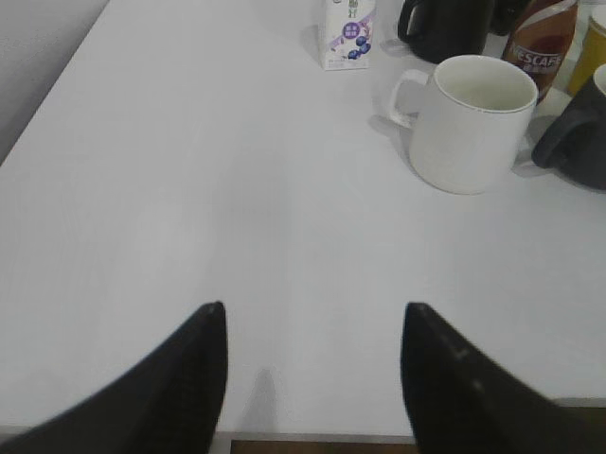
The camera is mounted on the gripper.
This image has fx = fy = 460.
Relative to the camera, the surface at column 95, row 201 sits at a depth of 0.388 m.
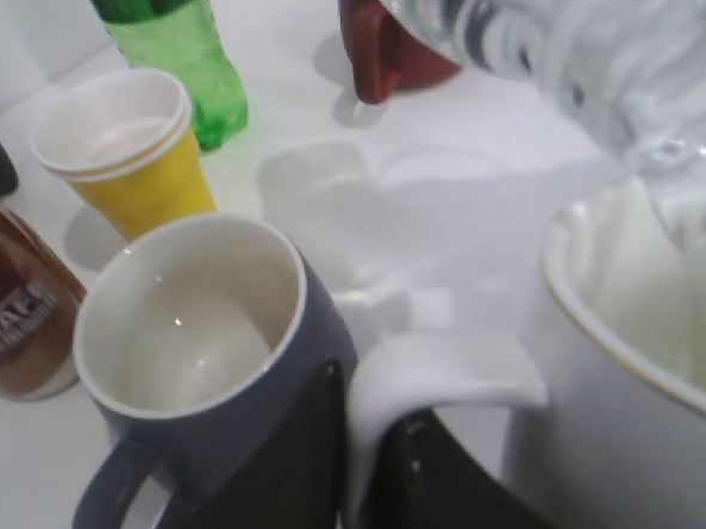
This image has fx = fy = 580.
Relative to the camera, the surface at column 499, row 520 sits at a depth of 0.068 m.
